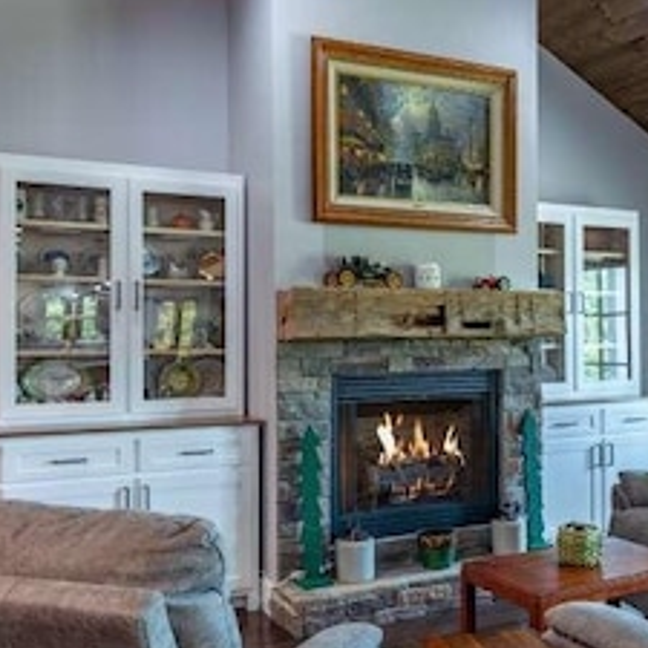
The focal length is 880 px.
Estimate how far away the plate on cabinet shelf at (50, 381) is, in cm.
422.9
